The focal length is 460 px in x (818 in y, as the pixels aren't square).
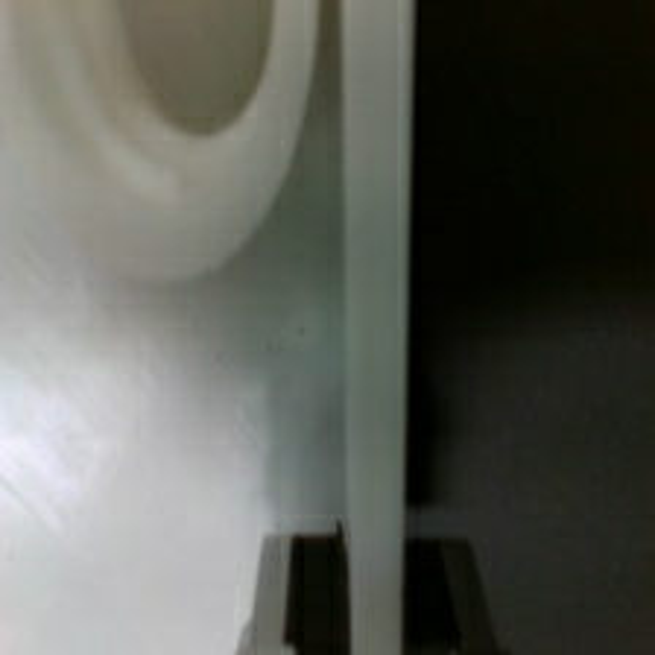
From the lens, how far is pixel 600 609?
102 mm

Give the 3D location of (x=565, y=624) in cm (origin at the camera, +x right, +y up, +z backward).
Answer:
(5.2, -3.8, -10.3)

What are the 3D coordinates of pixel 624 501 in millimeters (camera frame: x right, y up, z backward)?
(60, -21, -96)

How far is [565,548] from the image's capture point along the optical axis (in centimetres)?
9.8

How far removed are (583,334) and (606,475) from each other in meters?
0.019

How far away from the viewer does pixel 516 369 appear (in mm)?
89

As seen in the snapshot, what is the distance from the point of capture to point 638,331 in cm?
8.7

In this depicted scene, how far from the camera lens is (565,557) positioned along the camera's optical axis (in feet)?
0.324

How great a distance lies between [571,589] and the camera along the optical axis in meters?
0.101

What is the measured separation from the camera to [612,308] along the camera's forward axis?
87 mm

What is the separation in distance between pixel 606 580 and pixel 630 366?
0.029m

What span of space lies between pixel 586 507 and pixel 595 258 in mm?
31

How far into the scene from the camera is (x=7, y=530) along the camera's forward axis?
91mm

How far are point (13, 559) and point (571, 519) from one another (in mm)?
113

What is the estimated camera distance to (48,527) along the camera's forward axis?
86 mm

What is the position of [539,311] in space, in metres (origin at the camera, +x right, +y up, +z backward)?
(0.039, 0.001, -0.087)
